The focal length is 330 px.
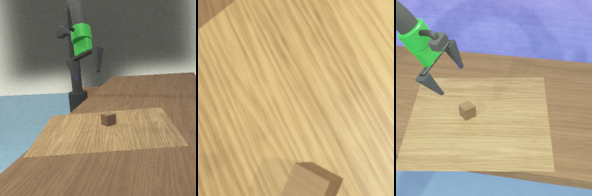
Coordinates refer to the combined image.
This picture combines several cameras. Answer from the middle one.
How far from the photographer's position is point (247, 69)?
1.118ft

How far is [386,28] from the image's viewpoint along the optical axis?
0.281 m

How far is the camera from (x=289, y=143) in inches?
12.06

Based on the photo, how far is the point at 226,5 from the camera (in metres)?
0.366

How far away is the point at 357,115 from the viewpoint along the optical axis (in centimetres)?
28.1

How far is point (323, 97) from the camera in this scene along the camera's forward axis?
0.298 meters

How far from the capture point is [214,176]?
0.338 m
